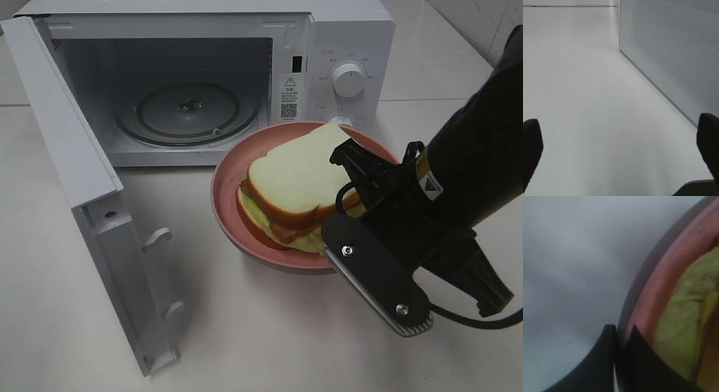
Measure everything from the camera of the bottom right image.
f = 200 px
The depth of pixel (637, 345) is 3.6 inches.
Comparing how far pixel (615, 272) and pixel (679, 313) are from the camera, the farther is pixel (615, 272).
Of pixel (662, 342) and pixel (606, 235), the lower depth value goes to pixel (662, 342).
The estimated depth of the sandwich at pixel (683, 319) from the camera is 4.7 inches.
